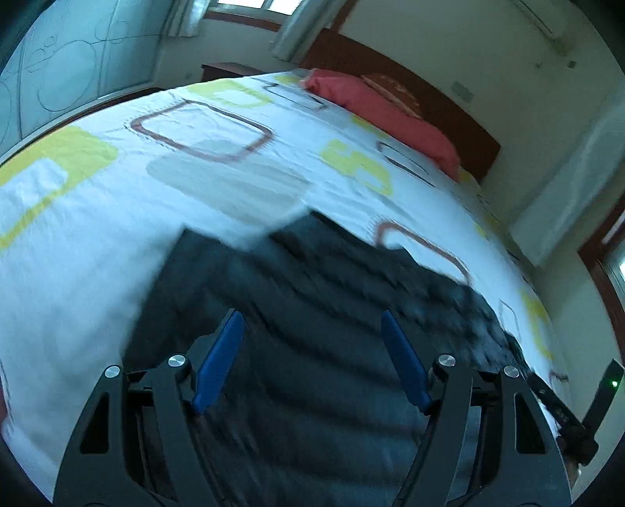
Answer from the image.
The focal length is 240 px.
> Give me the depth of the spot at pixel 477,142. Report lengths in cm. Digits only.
125.2
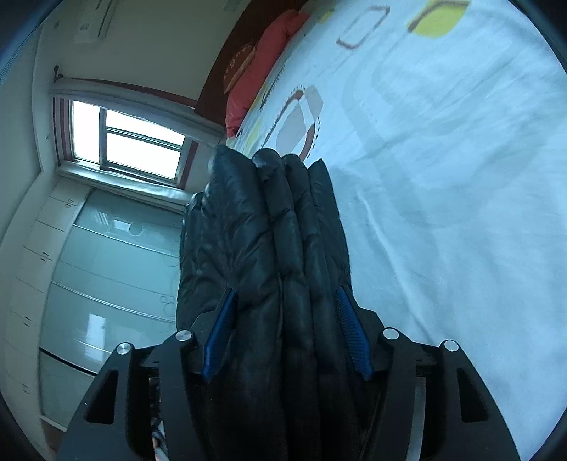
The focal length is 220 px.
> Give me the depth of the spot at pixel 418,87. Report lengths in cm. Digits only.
11.8
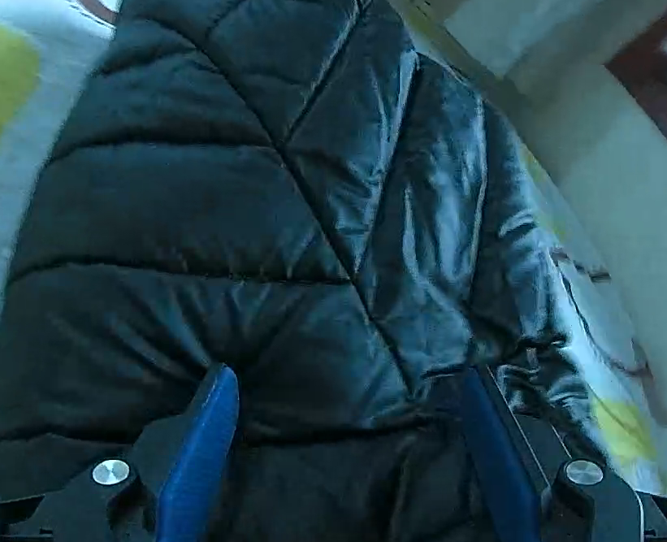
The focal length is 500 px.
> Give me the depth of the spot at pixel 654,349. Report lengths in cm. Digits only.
76.2
